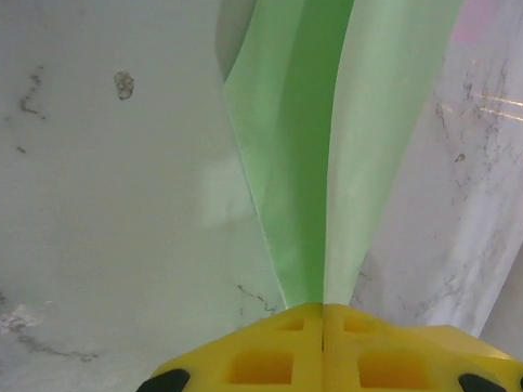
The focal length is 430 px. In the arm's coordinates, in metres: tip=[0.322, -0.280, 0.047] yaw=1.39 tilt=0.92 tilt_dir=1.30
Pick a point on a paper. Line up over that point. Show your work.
Paper: pixel (330, 100)
Going straight down, the gripper lands at: (216, 259)
Error right in the image: about 0.044 m
Error up in the image: about 0.032 m
Image right, in the arm's axes = (cos(yaw), sin(yaw)) = (cos(1.39), sin(1.39)) = (0.180, 0.984)
Image up, in the arm's axes = (-sin(yaw), cos(yaw)) = (-0.984, 0.180)
Move = error right * image right + error up * image up = 0.044 * (0.180, 0.984) + 0.032 * (-0.984, 0.180) = (-0.024, 0.049) m
New position = tip + move = (0.322, -0.280) + (-0.024, 0.049) = (0.298, -0.231) m
Length of the move = sqrt((-0.024)^2 + 0.049^2) = 0.055 m
Lined up before moving (within 0.02 m)? 0.055 >= 0.02, so no
